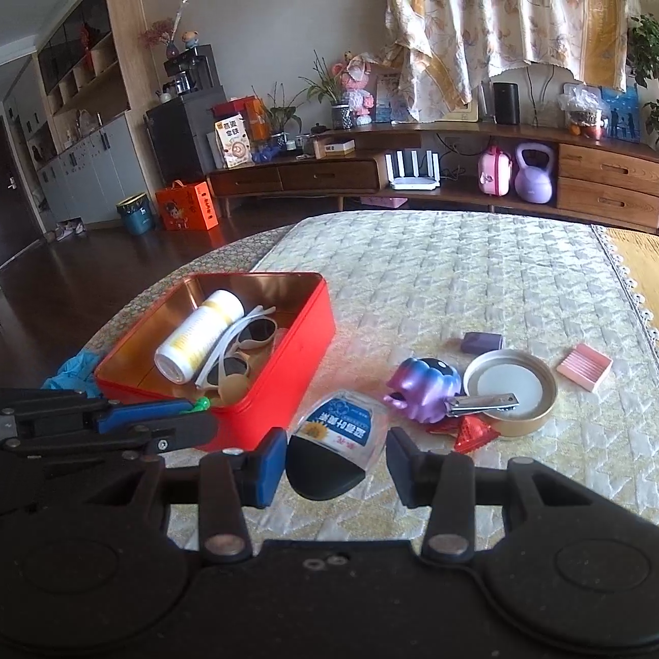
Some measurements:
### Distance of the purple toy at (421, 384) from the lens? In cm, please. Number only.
25.7

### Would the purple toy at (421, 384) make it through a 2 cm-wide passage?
No

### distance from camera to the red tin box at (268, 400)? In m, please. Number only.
0.271

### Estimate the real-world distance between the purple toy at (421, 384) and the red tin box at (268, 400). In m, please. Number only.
0.109

